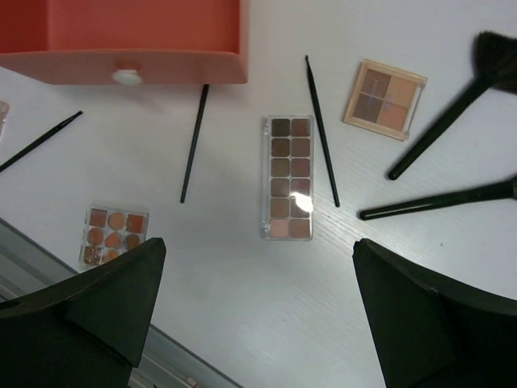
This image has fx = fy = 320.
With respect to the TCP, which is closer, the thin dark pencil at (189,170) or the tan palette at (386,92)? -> The thin dark pencil
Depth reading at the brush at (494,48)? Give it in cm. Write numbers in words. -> Thirty-two centimetres
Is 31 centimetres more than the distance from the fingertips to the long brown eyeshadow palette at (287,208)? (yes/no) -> Yes
